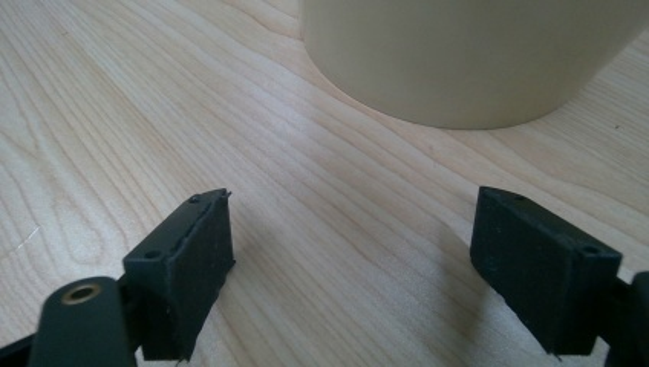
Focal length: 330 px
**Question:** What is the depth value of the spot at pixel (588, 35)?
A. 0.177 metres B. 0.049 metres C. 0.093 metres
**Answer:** C. 0.093 metres

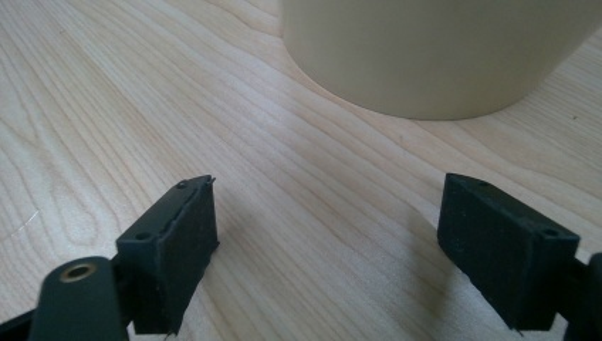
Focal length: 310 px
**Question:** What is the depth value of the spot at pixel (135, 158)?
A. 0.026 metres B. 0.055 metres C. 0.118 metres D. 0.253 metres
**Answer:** C. 0.118 metres

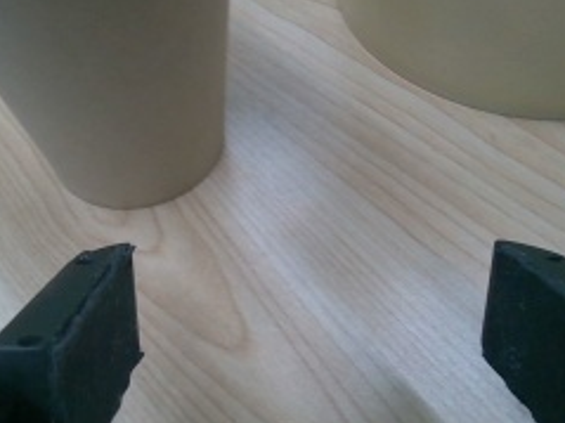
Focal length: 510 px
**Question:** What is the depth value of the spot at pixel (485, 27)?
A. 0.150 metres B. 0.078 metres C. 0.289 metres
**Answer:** A. 0.150 metres

